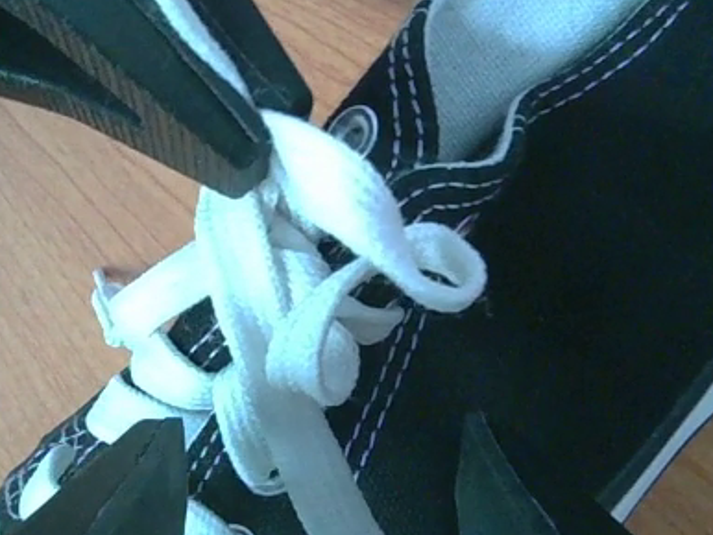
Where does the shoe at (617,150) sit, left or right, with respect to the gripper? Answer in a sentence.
To line up with the shoe at (617,150), the gripper must shift right.
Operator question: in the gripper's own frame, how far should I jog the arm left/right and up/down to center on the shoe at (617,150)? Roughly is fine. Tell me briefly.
Go 0.05 meters to the right and 0.03 meters up.
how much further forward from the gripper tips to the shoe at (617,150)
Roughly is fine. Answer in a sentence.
Along the tool axis, the shoe at (617,150) sits beyond the tool tip by 0.03 meters.
